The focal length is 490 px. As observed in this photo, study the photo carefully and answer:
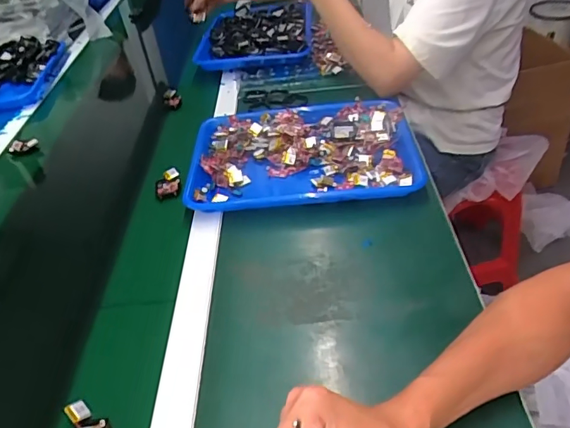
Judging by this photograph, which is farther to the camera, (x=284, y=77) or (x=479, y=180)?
(x=479, y=180)

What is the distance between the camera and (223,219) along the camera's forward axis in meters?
0.667

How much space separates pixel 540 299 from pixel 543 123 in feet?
4.285

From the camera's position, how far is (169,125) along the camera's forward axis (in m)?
0.938

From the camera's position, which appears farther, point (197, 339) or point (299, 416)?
point (197, 339)

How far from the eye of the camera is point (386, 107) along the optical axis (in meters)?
0.791

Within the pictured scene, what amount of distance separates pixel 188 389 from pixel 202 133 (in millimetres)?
447

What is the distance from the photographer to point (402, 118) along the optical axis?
762mm

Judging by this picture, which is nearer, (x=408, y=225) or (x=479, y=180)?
(x=408, y=225)

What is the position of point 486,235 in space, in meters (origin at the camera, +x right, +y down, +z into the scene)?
(0.694, 0.075, 1.694)

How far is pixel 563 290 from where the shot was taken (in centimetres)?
44.4

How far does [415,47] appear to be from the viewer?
0.797m

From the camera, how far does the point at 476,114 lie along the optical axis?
1021 mm

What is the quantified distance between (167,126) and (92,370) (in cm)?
51.7

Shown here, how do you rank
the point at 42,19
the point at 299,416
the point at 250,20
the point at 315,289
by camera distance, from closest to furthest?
the point at 299,416 → the point at 315,289 → the point at 250,20 → the point at 42,19

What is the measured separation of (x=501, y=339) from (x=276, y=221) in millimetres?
331

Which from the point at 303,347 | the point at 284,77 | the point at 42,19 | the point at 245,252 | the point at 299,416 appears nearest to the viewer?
the point at 299,416

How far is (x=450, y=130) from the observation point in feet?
3.438

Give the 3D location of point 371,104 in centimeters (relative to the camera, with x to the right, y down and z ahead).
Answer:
(14.1, -17.9, 80.8)

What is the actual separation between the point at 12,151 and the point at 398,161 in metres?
0.664

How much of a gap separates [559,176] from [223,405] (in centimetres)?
170.9

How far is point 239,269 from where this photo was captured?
59.3 cm

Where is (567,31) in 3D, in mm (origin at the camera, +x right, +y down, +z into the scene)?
(1176, -761, 2059)
